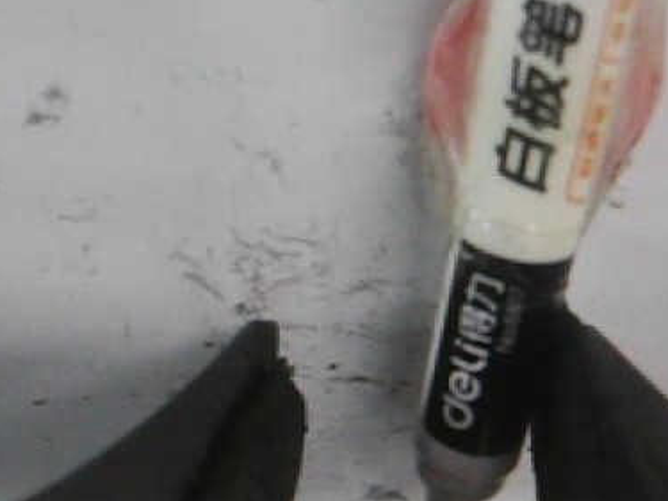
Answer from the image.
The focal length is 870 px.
The range from the camera to the point at (601, 441) is 0.094 m.
The estimated depth of the whiteboard marker seen at (537, 179) from the camera is 0.097 m.
The distance of the whiteboard marker seen at (537, 179) from the point at (191, 65) is about 0.049 m.
Going straight from the point at (84, 261) to the point at (433, 254) covers 0.051 m.
The camera sees the point at (191, 65) at a depth of 0.117 m.
Between the point at (362, 57) and the point at (77, 346), the object deeper in the scene is the point at (77, 346).
Taking depth into account, the point at (214, 157) and the point at (362, 57) are 0.025 m apart.
